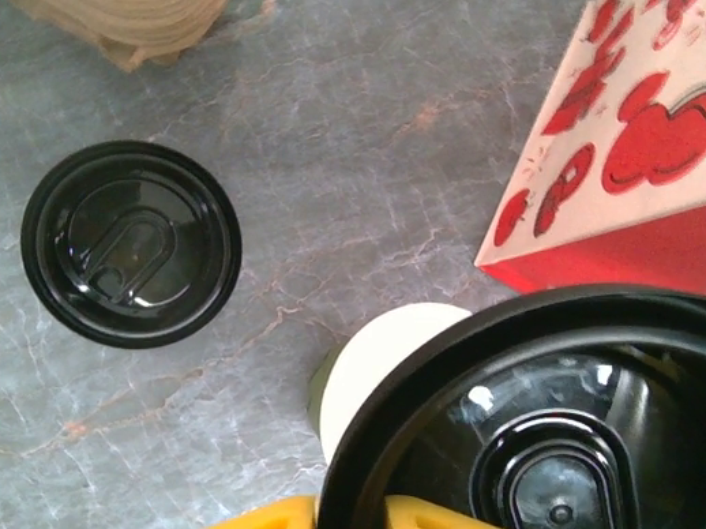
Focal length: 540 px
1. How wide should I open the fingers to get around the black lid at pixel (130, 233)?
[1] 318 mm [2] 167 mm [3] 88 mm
3
